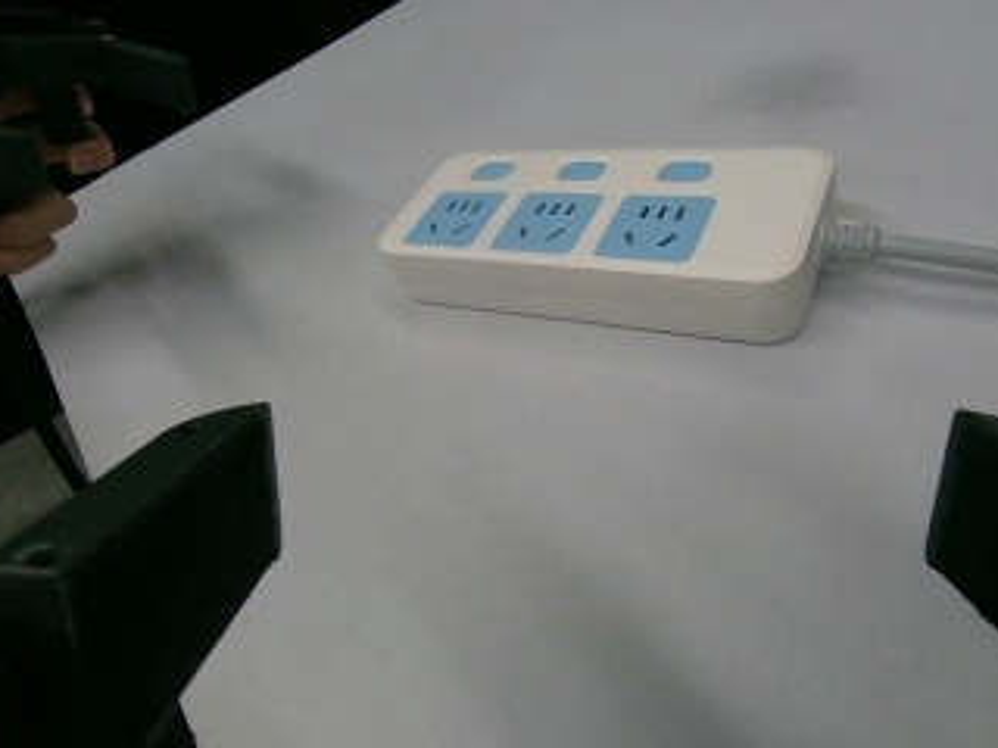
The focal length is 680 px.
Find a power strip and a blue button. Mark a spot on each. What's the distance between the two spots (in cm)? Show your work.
Power strip: at (656, 241), depth ~ 22.5 cm
Blue button: at (681, 169), depth ~ 24.9 cm
Offset across the image ~ 3.4 cm
Depth offset = 24.9 - 22.5 = 2.4 cm
Total distance = sqrt(offset across the image**2 + depth offset**2) = sqrt(3.4**2 + 2.4**2) = 4.2 cm
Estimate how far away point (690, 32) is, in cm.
38.5
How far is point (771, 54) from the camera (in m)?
0.34
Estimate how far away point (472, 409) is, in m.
0.24
